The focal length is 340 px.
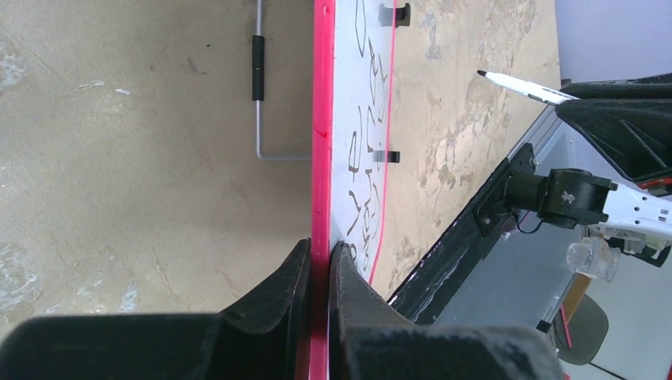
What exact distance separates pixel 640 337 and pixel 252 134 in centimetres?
299.5

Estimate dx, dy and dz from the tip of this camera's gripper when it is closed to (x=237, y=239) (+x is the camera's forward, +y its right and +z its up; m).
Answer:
(0.166, -0.088, -0.019)

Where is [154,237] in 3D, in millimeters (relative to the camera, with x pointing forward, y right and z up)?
(269, -149, -35)

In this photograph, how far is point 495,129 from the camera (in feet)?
1.860

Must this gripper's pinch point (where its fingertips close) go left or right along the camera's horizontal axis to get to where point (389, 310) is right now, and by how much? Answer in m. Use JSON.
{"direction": "right", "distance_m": 0.019}

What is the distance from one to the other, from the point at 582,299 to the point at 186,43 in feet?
5.719

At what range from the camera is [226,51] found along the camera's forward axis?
0.276 metres

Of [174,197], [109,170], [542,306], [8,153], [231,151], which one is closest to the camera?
[8,153]

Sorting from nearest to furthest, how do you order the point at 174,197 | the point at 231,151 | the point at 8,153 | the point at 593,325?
the point at 8,153
the point at 174,197
the point at 231,151
the point at 593,325

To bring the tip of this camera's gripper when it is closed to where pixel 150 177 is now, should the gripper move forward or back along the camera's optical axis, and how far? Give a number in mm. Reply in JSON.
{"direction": "forward", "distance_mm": 112}

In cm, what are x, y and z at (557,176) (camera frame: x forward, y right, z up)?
(52.0, 33.3, 2.6)

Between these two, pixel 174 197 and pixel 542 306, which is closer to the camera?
pixel 174 197

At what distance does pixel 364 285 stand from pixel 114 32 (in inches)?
9.82

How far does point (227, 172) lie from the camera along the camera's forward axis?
0.971 feet

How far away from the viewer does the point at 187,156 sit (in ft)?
0.898

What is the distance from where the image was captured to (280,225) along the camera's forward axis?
1.117ft

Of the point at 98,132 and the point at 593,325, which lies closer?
the point at 98,132

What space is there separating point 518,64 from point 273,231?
1.667 ft

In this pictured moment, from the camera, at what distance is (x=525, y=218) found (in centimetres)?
68.0

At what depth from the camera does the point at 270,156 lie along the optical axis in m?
0.319

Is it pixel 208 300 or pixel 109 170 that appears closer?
pixel 109 170

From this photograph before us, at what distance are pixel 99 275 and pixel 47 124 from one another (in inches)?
4.39

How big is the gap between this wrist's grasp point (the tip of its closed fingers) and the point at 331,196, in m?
0.037

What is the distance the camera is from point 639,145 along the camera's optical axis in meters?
0.227

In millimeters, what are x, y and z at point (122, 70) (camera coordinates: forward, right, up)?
(236, -153, 86)

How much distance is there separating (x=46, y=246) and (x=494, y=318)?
2.364 ft

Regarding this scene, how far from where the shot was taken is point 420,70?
425 millimetres
